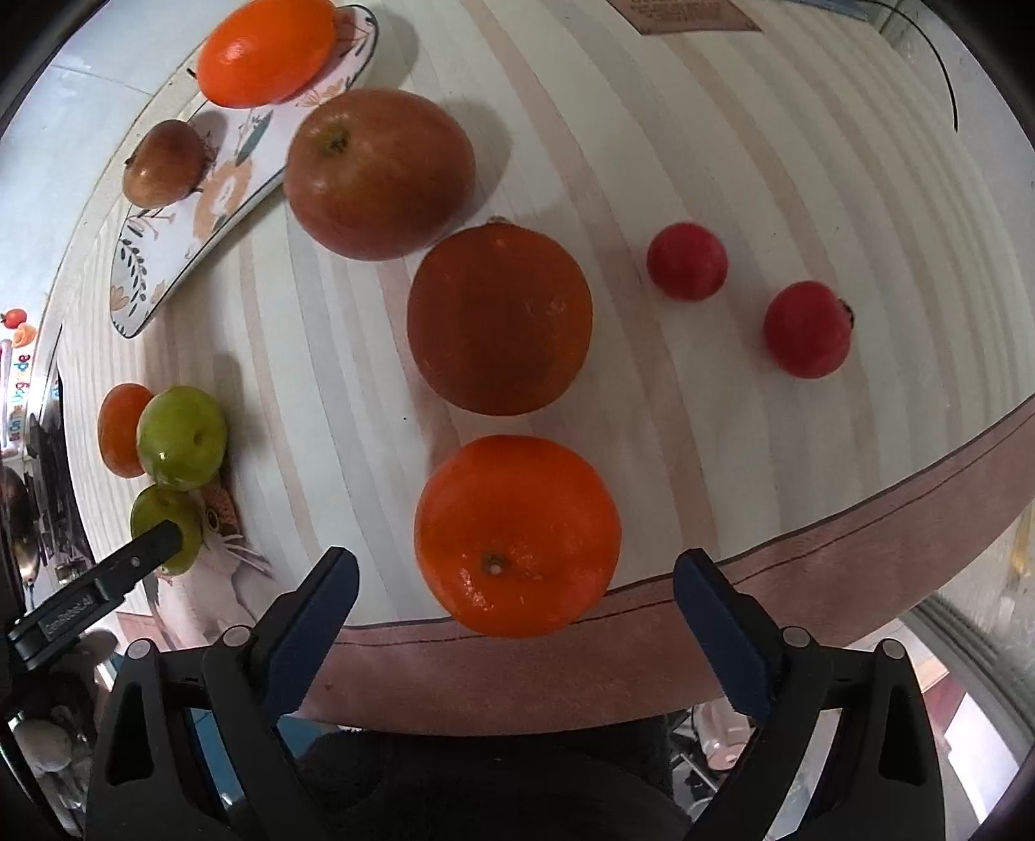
I'd like the distance from the camera to the large orange at (515, 530).
=> 10.0 centimeters
Would a ruler show the large orange at (515, 530) as wider than 10 centimeters?
=> no
depth of the green apple at (181, 430)
=> 14.0 centimeters
